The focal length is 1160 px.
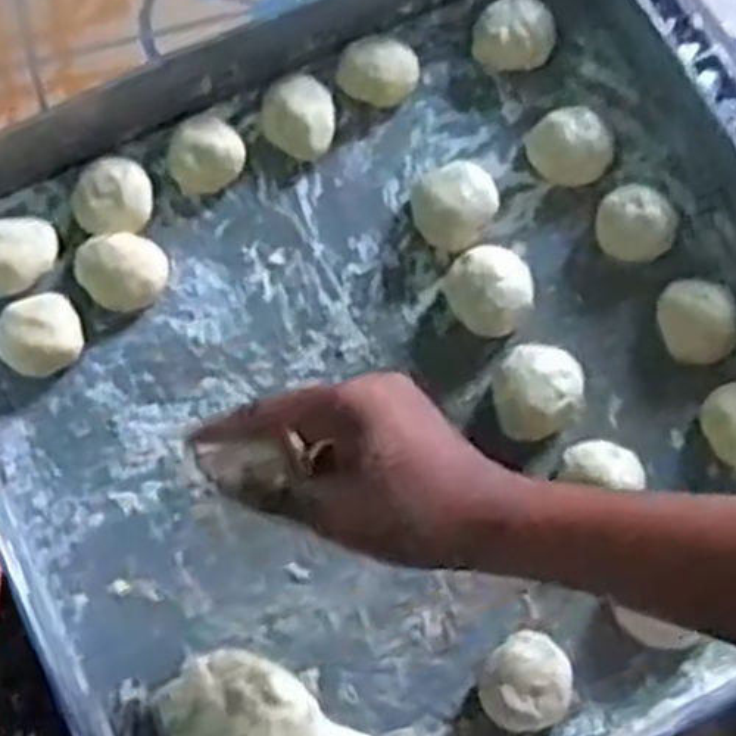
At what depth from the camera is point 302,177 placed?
0.701m

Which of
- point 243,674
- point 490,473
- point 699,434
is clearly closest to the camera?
point 490,473

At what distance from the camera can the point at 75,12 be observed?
1.034 metres

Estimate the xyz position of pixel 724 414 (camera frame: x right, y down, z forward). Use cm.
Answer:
(19.6, 2.6, 64.0)

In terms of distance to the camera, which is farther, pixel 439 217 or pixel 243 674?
pixel 439 217

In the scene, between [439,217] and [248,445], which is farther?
[439,217]

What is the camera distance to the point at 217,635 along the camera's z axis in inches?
24.18

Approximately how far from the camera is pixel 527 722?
1.908 ft

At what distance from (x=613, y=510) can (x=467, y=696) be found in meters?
0.174

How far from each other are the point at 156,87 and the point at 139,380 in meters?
0.179

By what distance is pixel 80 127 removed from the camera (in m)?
0.691

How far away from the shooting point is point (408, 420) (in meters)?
0.511

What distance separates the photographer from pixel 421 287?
2.236 feet

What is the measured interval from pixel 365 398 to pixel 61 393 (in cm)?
21.8

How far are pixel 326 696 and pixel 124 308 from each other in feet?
0.806

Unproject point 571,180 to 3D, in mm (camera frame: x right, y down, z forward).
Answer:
(119, -110, 686)

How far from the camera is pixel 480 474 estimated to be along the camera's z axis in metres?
0.494

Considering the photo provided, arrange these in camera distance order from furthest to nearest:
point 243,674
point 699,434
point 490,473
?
point 699,434 > point 243,674 > point 490,473

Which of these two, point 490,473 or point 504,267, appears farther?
point 504,267

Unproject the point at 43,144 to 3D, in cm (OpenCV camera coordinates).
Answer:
(-19.1, -13.1, 68.6)

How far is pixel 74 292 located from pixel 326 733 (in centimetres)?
28.8

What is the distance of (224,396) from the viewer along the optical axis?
656 millimetres

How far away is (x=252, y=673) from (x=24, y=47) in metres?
0.658
